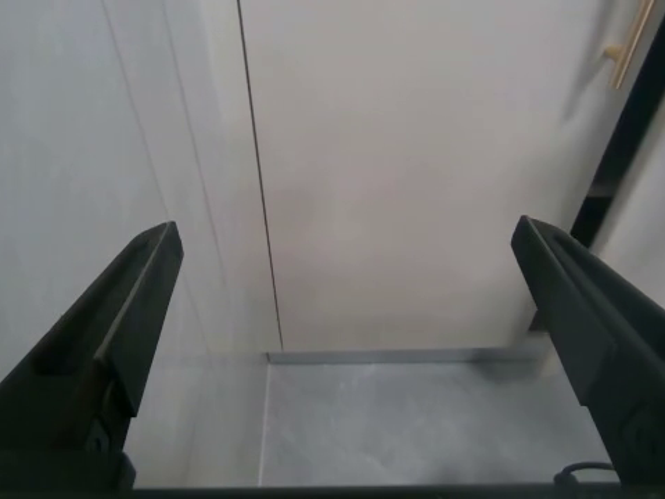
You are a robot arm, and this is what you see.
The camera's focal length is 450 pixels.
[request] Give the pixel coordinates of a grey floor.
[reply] (401, 416)
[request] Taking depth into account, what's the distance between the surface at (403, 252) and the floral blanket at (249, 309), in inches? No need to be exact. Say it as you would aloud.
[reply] Not in this picture.
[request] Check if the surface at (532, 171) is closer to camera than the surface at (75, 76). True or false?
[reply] False.
